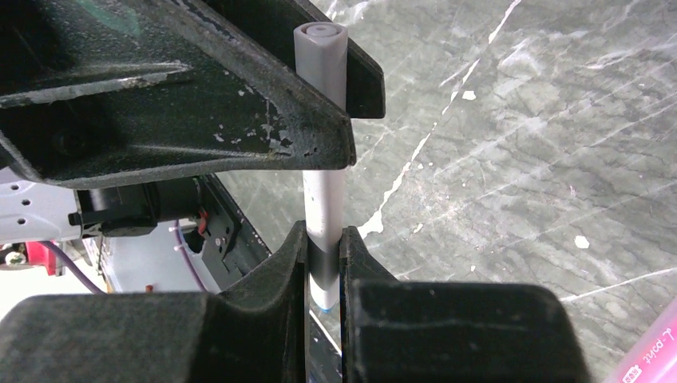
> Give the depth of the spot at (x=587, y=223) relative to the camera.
19 cm
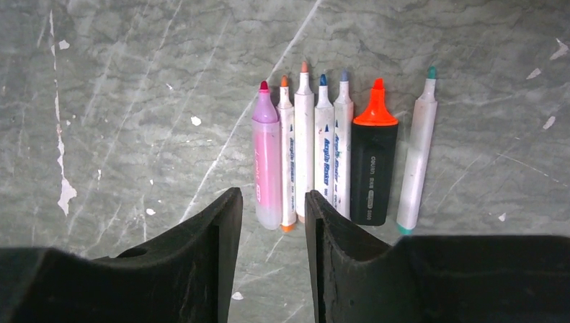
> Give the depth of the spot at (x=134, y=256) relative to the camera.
7 cm
